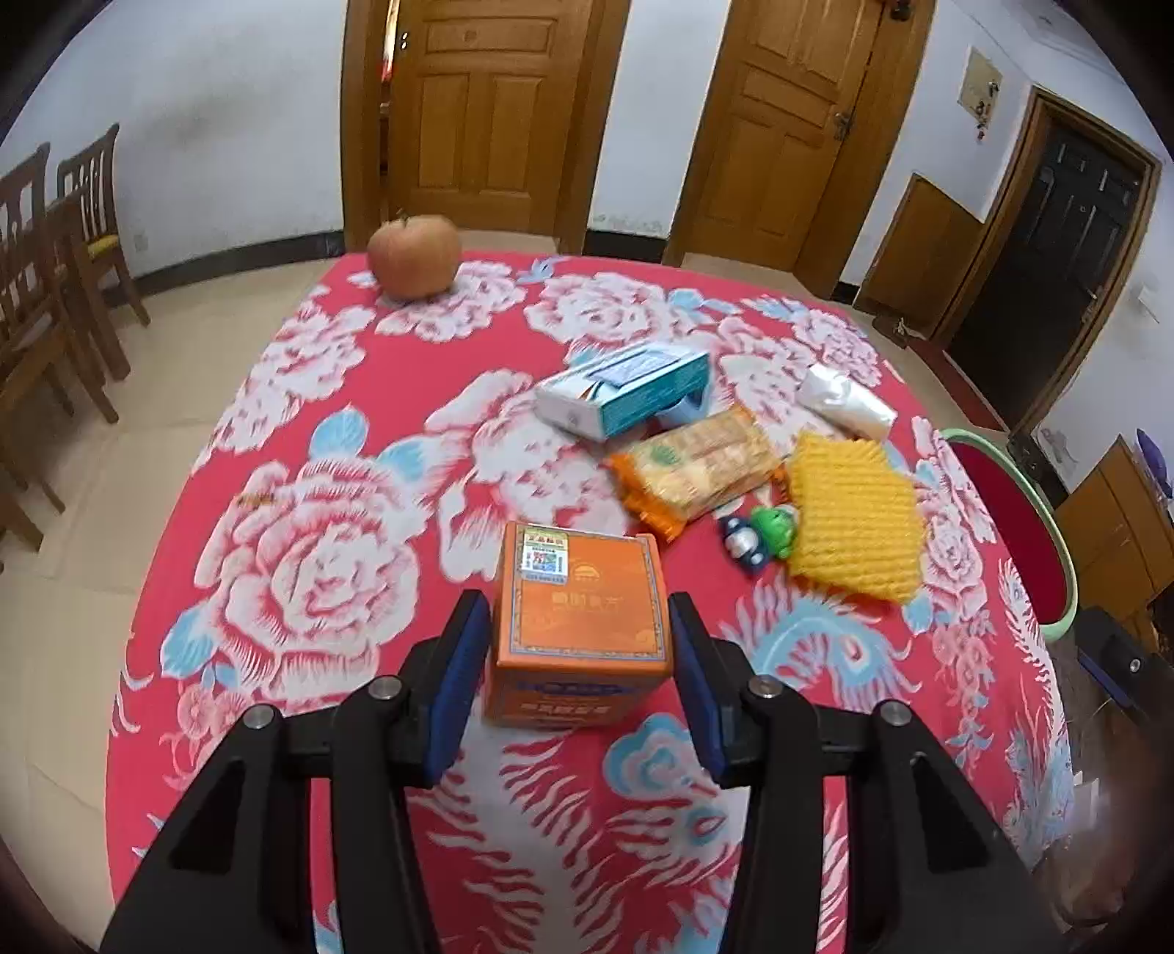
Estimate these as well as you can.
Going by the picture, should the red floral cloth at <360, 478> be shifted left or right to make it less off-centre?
right
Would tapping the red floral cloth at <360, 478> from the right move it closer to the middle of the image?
no
